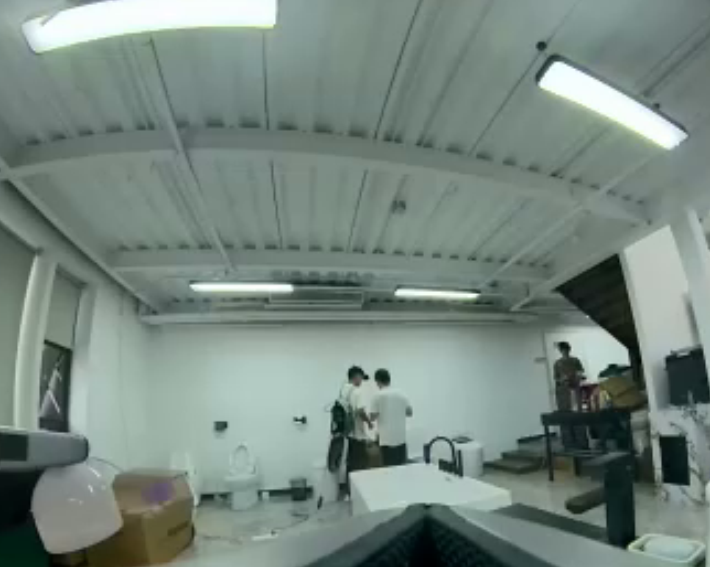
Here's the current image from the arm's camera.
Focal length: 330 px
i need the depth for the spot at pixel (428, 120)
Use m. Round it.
Its depth is about 2.63 m.
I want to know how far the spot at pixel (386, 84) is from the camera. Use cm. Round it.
It's 235 cm away.
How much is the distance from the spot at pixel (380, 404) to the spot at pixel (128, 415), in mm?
About 3992 mm apart.
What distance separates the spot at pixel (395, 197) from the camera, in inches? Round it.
I'd estimate 142 in.
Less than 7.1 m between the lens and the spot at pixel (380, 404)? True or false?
True.
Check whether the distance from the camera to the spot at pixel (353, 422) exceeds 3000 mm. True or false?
True.
